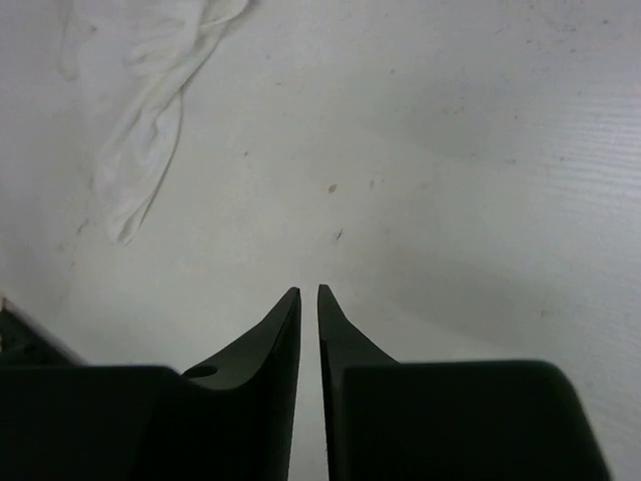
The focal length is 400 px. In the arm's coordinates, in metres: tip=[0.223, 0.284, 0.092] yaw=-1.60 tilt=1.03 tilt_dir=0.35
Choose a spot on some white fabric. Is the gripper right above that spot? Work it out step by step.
White fabric: pixel (145, 47)
Going straight down, the gripper lands at: (385, 284)
Offset right in the image: about -0.197 m
Offset up in the image: about 0.187 m
Image right, in the arm's axes = (cos(yaw), sin(yaw)) = (cos(-1.60), sin(-1.60)) = (-0.029, -1.000)
Image up, in the arm's axes = (-sin(yaw), cos(yaw)) = (1.000, -0.029)
Move = offset right * image right + offset up * image up = -0.197 * (-0.029, -1.000) + 0.187 * (1.000, -0.029) = (0.193, 0.192) m
Target = tip + move = (0.223, 0.284) + (0.193, 0.192) = (0.416, 0.476) m
Length of the move = sqrt(0.193^2 + 0.192^2) = 0.272 m
Lined up (within 0.02 m)? 0.272 >= 0.02, so no
